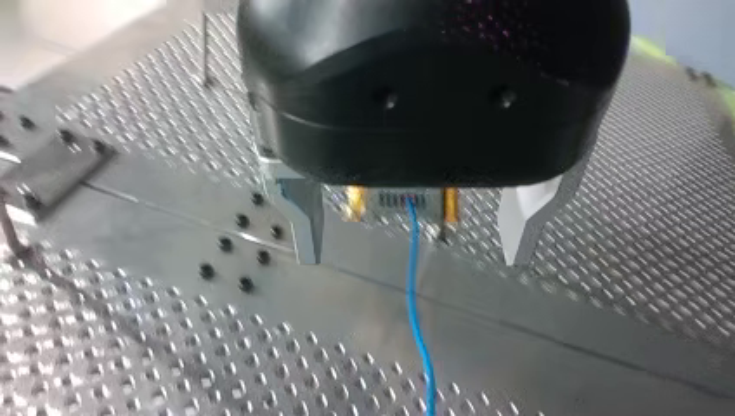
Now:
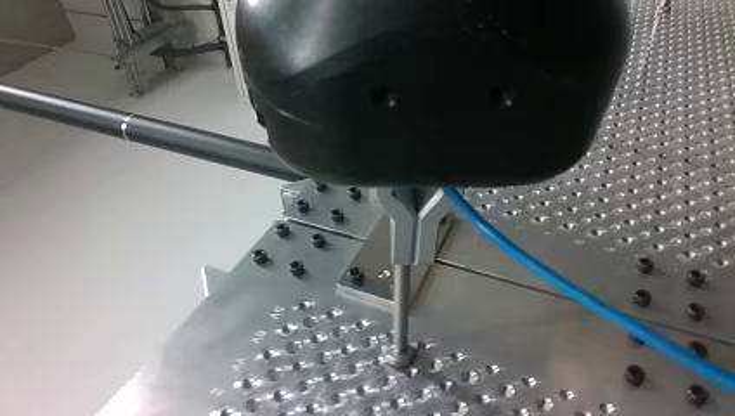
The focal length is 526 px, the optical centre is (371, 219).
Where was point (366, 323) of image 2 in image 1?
out of view
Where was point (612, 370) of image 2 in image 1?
[190, 266]
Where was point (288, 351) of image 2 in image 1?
out of view
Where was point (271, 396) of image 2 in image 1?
out of view
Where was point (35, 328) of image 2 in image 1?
out of view
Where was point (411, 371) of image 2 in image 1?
[18, 264]
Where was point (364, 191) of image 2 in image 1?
[39, 123]
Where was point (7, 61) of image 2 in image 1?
out of view
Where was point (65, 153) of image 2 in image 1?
out of view
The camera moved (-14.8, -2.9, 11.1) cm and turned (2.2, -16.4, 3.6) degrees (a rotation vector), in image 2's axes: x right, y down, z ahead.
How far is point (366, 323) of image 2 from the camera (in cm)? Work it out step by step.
In image 1: out of view, so can't triangulate
Depth by eye ≈ 32.3 cm
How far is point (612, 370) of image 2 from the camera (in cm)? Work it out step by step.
In image 1: (190, 266)
Lens distortion: small
Without the rotation = (190, 266) rotated by (-2.2, 16.4, -3.6) degrees = (350, 290)
Disparity in x = 350 - 612 = -262 px
Pixels from centre = 350 - 371 = -21 px
Depth = (focal length · move right - pixels from centre · move ahead) / disparity = (526 · (-14.8) - (-21) · 11.1) / (-262) = (-7784.8 - (-233.1)) / (-262) = -7551.7 / (-262) = 28.8 cm
